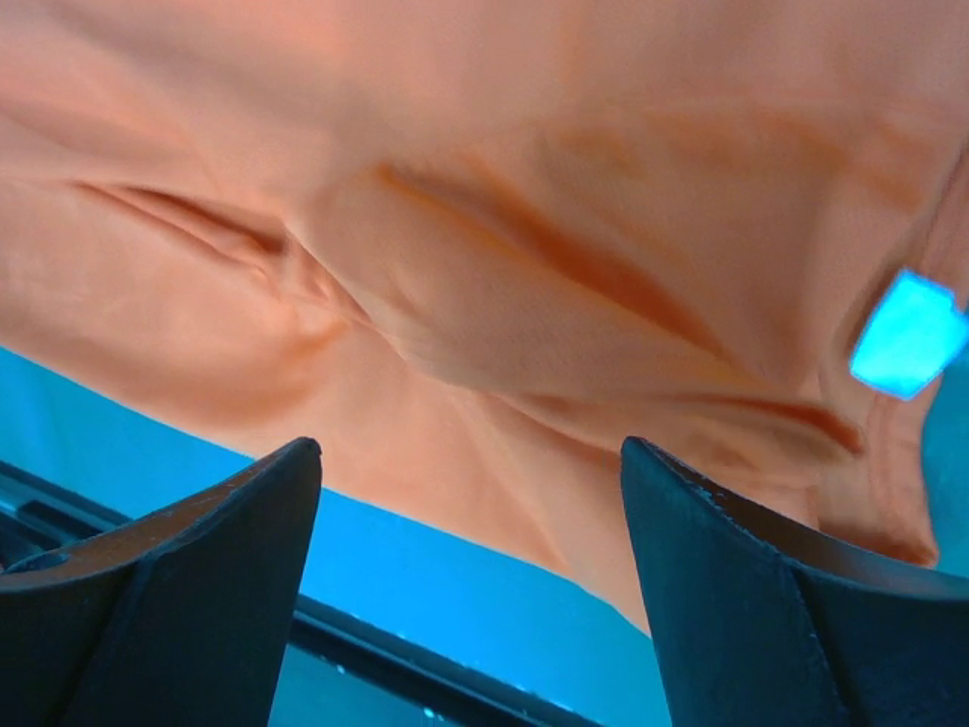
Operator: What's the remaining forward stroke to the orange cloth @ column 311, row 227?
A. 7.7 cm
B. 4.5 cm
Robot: A
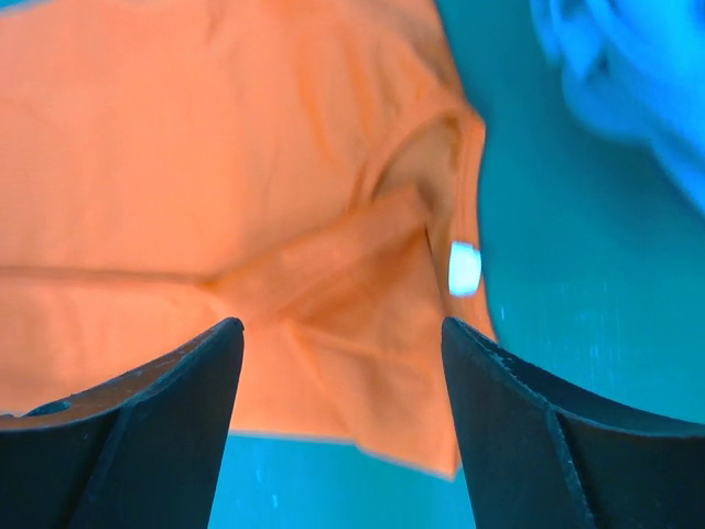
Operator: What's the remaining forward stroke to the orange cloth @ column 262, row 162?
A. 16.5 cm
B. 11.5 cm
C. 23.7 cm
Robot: A
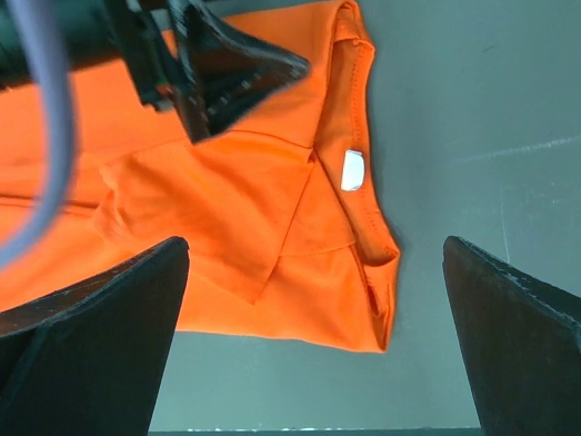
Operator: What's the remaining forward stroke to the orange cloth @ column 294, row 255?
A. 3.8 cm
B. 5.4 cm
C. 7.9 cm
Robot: C
